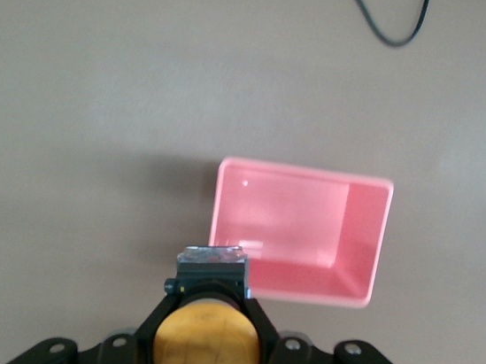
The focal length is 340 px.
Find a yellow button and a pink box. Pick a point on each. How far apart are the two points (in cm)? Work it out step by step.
Yellow button: at (207, 343), depth: about 12.1 cm
Pink box: at (307, 225), depth: about 35.4 cm
Gap in the image plane: about 8.6 cm
Depth gap = 35.4 - 12.1 = 23.3 cm
Distance = sqrt(gap in the image plane^2 + depth gap^2) = sqrt(8.6^2 + 23.3^2) = 24.8 cm
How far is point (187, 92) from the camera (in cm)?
32.6
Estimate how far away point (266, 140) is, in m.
0.34
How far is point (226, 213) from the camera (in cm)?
34.5
